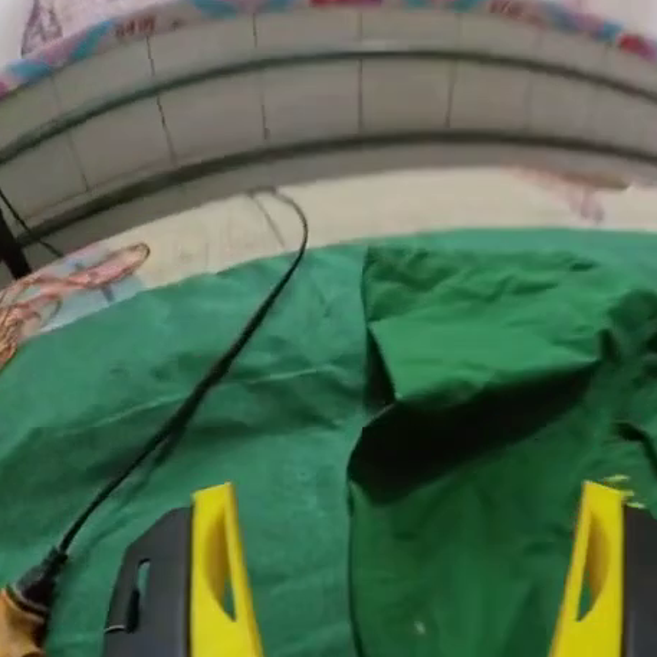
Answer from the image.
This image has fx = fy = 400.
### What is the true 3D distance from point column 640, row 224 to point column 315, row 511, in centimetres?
~58 cm.

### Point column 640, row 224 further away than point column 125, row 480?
Yes.

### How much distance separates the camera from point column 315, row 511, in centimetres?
~22 cm.

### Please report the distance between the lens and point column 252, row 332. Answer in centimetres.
~32 cm.

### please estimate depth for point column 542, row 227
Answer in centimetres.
~43 cm.

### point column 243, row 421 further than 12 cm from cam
Yes.

